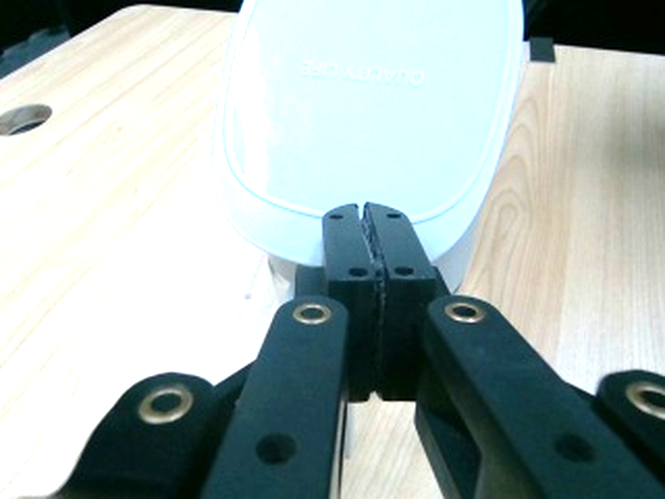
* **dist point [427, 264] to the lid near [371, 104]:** 77 millimetres
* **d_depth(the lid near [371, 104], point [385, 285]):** 62 millimetres
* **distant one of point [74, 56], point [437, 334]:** point [74, 56]
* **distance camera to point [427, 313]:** 79 millimetres
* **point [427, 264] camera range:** 90 millimetres
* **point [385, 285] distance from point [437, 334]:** 16 millimetres
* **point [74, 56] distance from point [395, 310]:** 520 millimetres
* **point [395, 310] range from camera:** 86 millimetres
